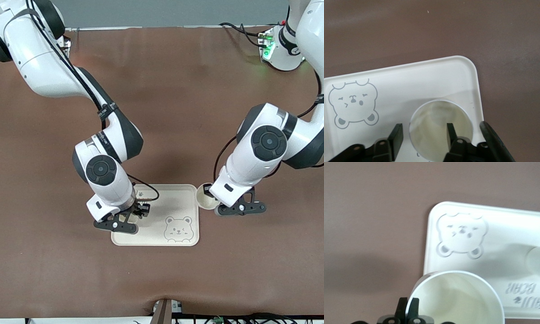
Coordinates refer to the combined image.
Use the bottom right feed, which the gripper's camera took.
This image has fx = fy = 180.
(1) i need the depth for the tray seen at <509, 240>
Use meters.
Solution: Depth: 0.368 meters.
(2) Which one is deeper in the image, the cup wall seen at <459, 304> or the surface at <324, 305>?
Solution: That would be the surface at <324, 305>.
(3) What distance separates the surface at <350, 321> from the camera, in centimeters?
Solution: Depth: 32.1 centimeters.
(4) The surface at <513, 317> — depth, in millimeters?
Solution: It's 376 millimeters away.
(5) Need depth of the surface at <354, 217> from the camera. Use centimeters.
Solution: Close to 31.1 centimeters.
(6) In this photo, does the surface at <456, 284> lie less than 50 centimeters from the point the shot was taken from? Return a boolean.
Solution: True
